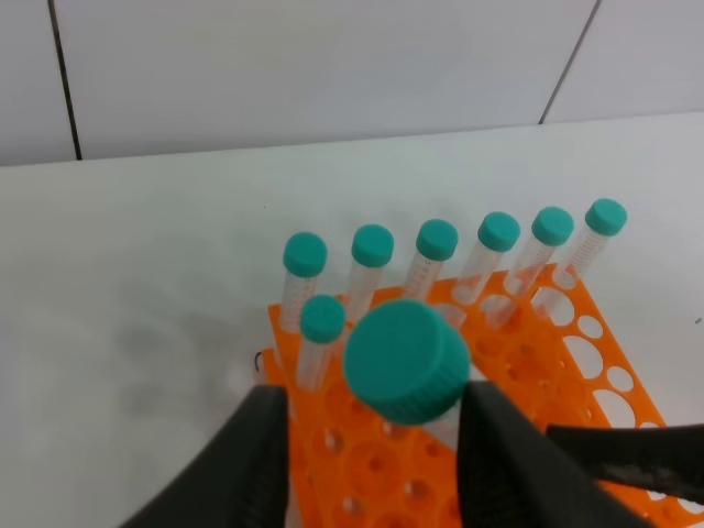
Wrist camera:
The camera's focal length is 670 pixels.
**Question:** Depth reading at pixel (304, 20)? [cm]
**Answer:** 46.4

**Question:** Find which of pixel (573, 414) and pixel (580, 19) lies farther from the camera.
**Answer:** pixel (580, 19)

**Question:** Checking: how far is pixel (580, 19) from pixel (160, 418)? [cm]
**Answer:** 43.6

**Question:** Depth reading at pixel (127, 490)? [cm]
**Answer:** 35.2

